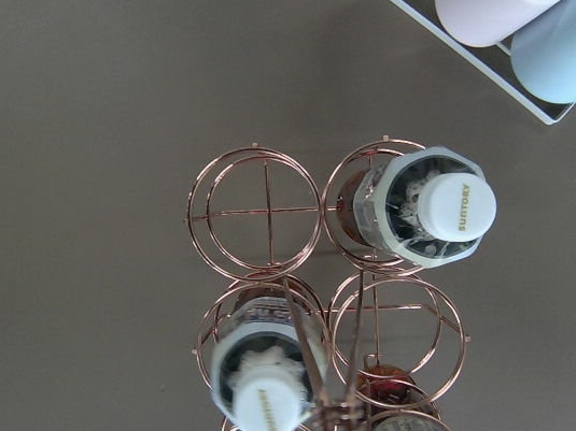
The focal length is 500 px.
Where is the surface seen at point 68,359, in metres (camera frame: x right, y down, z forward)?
(-0.235, 0.154, 0.536)

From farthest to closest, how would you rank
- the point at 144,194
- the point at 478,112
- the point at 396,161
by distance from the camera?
the point at 144,194 → the point at 478,112 → the point at 396,161

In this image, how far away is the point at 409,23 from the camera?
19.13 inches

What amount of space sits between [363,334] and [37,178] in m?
0.376

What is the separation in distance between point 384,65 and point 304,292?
23.7 cm

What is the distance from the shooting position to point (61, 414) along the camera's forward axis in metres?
0.540

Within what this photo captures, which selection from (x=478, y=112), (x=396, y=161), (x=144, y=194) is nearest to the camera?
(x=396, y=161)

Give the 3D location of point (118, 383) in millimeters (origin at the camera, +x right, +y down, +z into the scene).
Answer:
(-180, 179, 531)

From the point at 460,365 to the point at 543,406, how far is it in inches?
3.65

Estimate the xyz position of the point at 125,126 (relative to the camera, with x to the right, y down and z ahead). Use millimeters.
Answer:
(-166, -91, 520)

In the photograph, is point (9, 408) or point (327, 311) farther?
point (9, 408)

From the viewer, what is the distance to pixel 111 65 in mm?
520

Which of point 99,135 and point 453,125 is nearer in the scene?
point 453,125

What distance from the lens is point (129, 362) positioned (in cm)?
52.9

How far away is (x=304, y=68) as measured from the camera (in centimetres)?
49.9

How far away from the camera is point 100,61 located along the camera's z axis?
1.709 feet

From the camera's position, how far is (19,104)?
532mm

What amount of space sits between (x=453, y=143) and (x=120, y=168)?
1.103 ft

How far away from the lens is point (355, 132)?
1.624 feet

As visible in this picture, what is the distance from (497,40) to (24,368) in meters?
0.564

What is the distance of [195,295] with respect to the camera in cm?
51.9

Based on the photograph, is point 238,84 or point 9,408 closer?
point 238,84

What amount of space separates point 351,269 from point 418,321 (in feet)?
0.278
